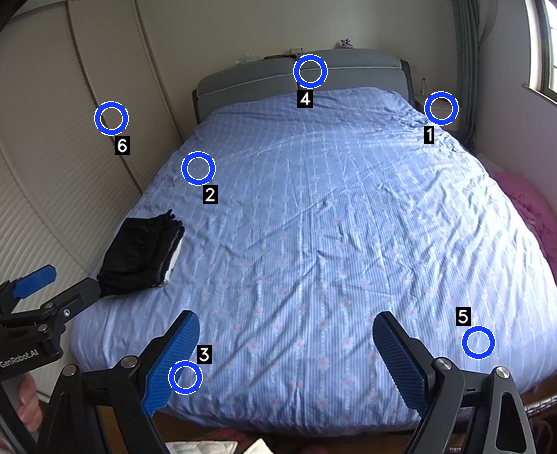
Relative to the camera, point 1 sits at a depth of 1.56 metres.
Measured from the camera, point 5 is 0.34 metres away.
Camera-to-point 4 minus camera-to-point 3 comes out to 1.18 metres.
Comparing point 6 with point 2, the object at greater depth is point 6.
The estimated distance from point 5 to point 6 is 2.43 metres.
